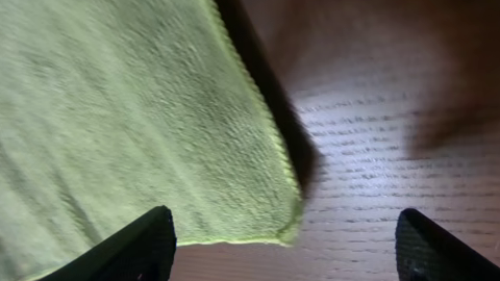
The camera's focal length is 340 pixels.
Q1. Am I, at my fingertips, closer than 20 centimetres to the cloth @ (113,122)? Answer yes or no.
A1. Yes.

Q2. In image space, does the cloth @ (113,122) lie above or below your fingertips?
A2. Above.

